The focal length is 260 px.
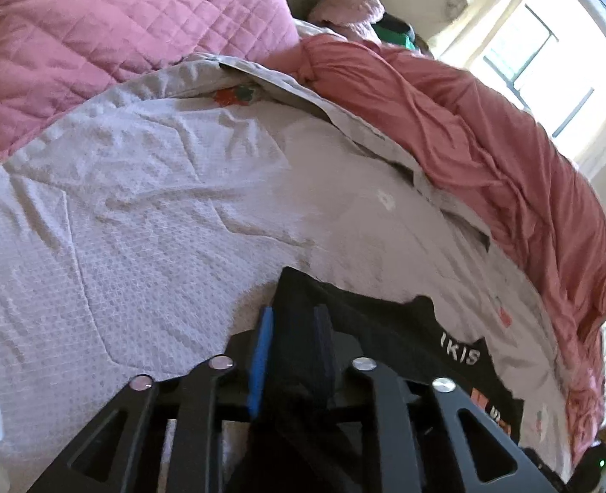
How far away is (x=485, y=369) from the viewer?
0.820ft

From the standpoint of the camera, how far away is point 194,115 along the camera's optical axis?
252 millimetres

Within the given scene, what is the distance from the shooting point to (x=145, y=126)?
210mm

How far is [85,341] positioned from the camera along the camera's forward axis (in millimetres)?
104

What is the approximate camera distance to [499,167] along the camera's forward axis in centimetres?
43.7

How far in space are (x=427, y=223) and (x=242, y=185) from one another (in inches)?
11.50

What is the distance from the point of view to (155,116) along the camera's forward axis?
0.222 metres

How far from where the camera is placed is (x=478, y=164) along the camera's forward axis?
44.0 centimetres

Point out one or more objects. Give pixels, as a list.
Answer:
- black t-shirt [382, 325]

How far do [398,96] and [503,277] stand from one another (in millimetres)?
439

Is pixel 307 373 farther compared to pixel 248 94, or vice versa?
pixel 248 94

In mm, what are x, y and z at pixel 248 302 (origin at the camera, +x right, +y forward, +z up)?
(-38, 179, -40)

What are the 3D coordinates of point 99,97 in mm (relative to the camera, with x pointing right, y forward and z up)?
(-217, 184, 163)

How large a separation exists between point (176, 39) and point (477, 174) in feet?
1.938

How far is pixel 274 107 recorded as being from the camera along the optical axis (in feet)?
1.054

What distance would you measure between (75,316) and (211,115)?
251 mm

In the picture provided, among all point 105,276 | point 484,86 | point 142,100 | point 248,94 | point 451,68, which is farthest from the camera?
point 451,68

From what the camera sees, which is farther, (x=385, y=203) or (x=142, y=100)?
(x=385, y=203)
